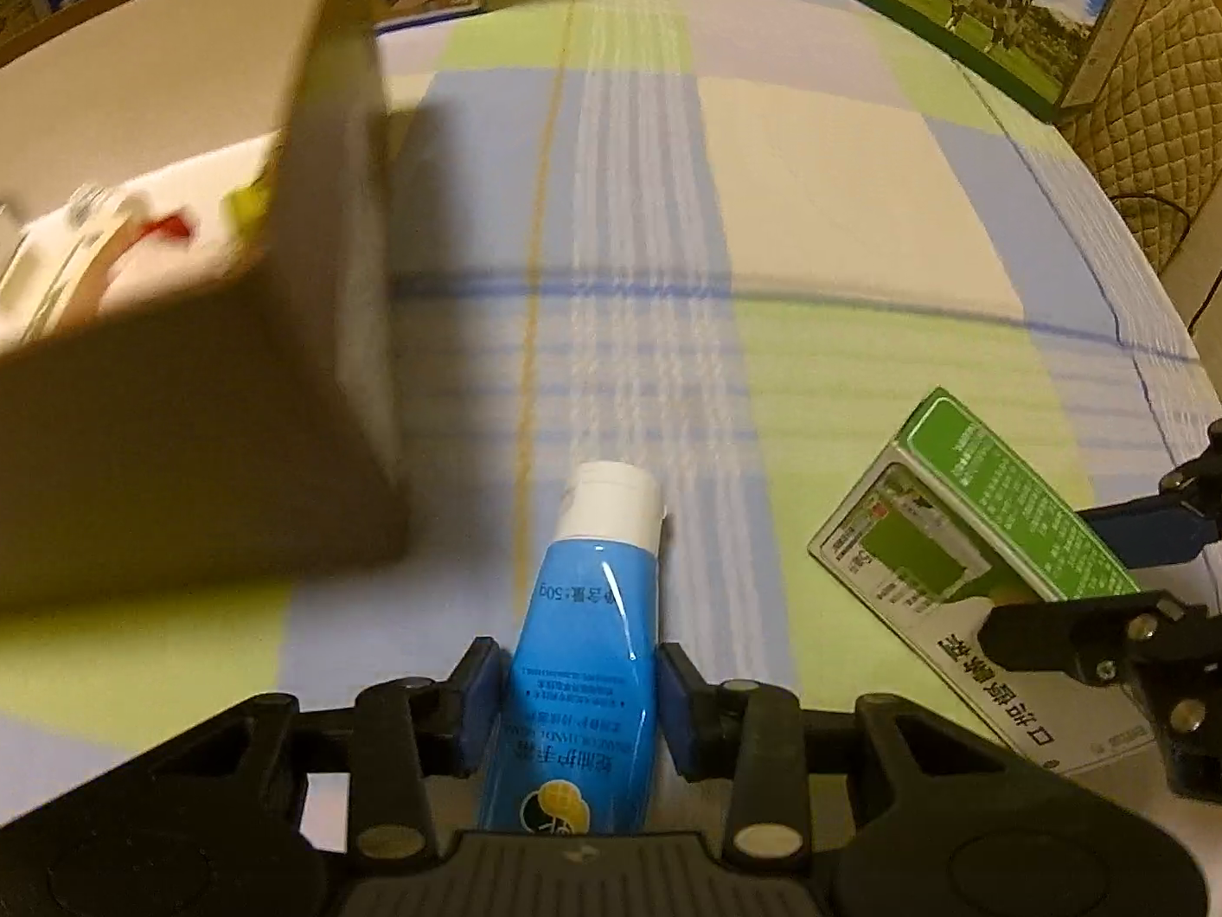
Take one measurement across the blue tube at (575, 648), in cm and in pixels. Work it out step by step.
Actual span: about 3.3 cm
Edge pixels: (518, 641), (656, 658)
Span in pixels = sqrt((656 - 518)^2 + (658 - 641)^2) = 139 px
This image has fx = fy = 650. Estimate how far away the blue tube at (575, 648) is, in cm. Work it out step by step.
Distance from the camera = focal length * actual span / span in pixels = 650 * 3.3 / 139 = 15.4 cm
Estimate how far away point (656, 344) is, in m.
0.218
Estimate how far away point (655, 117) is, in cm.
27.9
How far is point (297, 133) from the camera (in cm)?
9.8
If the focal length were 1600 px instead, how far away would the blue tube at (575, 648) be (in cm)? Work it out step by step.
Distance from the camera = focal length * actual span / span in pixels = 1600 * 3.3 / 139 = 38.0 cm
